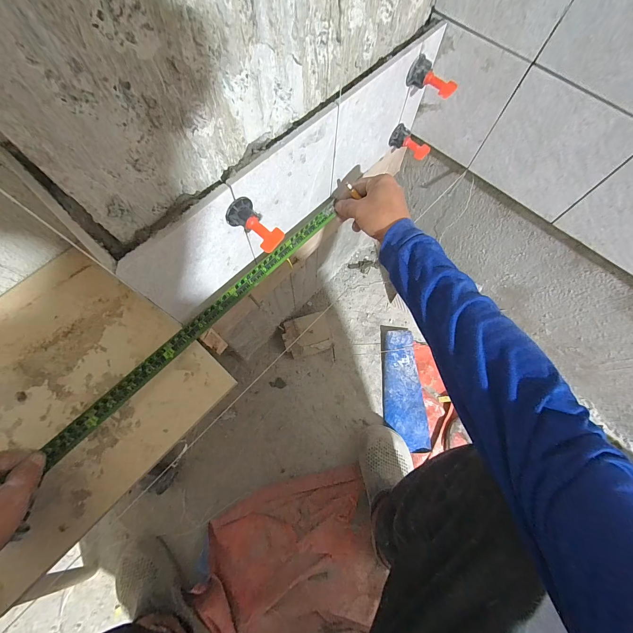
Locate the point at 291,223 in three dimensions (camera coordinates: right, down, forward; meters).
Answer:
(-0.034, -0.126, 0.404)

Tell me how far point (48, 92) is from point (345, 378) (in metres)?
0.681

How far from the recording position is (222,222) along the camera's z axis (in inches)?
11.66

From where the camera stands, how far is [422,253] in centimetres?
33.3

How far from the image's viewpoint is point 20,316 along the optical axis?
367 mm

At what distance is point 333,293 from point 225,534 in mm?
598

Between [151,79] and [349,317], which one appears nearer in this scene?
[151,79]

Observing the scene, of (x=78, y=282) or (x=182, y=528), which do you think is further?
(x=182, y=528)

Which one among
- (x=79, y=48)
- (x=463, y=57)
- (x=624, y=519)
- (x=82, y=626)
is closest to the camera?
(x=79, y=48)

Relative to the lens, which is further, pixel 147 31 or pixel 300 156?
pixel 300 156

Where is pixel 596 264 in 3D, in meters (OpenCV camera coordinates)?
(0.438, -0.081, 0.466)

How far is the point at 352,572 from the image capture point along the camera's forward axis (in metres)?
0.612

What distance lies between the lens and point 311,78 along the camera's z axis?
292 mm

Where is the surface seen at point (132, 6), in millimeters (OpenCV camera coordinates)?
(-101, -169, 163)

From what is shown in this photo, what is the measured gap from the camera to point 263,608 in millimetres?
582

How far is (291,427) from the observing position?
705 mm

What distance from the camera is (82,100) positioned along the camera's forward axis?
0.176m

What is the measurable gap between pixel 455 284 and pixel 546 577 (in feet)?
0.793

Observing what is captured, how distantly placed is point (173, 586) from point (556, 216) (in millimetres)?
927

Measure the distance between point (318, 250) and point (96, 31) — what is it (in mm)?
469

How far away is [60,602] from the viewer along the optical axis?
595mm

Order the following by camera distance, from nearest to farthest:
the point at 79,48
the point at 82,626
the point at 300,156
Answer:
the point at 79,48 → the point at 300,156 → the point at 82,626

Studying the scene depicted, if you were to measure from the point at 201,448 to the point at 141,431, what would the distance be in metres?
0.399
